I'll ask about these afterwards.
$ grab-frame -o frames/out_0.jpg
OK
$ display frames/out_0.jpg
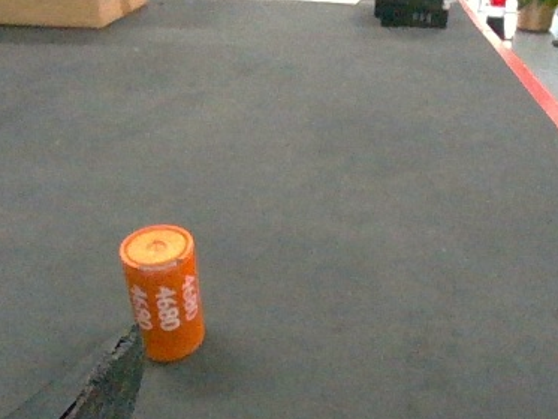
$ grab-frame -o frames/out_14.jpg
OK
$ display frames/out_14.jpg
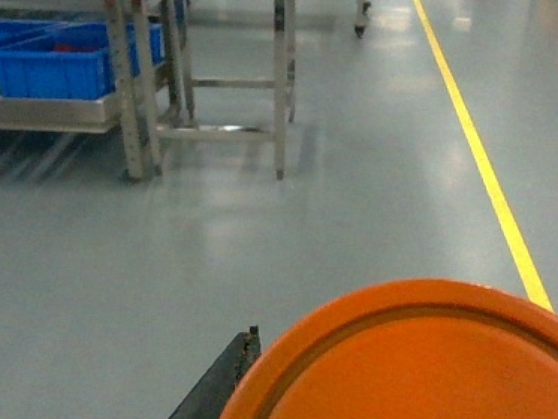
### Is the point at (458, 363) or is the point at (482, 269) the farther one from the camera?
point at (482, 269)

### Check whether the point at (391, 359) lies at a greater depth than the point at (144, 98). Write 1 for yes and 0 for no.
0

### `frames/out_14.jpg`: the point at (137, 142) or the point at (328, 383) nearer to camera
point at (328, 383)

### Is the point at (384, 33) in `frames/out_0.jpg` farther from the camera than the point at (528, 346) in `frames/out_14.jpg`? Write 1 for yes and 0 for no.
1

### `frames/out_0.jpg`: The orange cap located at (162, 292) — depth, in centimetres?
37.9

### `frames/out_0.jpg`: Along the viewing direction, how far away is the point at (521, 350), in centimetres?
41.6

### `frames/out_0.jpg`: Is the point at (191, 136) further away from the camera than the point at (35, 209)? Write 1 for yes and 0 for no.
1

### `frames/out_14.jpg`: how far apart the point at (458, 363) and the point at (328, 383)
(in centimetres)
1.5

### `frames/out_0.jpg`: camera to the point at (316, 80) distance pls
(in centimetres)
94.7

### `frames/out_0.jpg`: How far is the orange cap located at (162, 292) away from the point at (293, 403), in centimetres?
10.8

